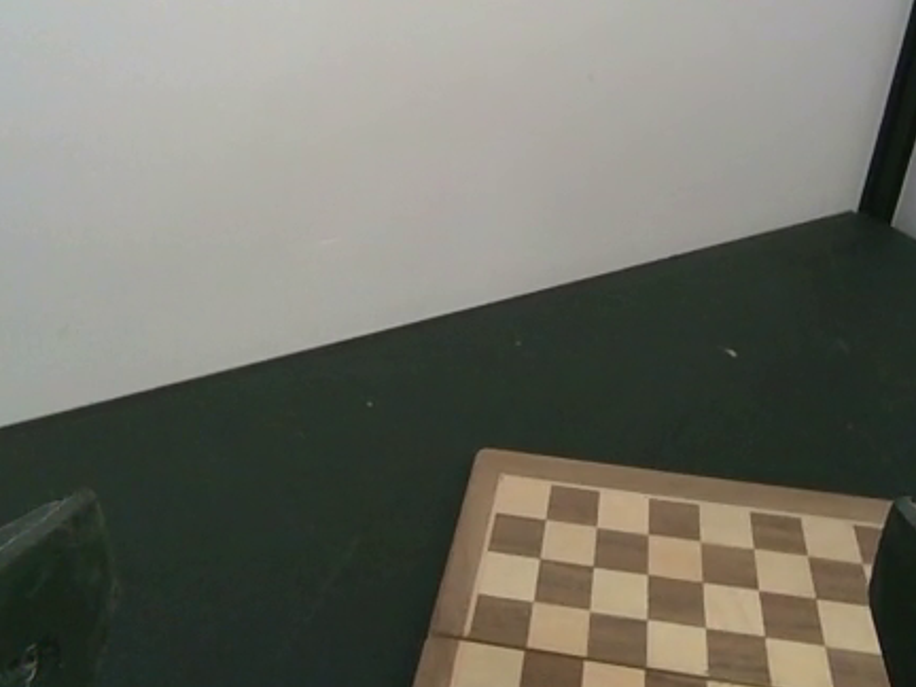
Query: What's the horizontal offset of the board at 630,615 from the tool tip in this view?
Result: 0.069m to the right, more or less.
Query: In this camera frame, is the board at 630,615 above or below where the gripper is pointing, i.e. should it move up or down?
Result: The gripper should go down.
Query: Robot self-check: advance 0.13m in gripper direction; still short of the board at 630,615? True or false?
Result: True
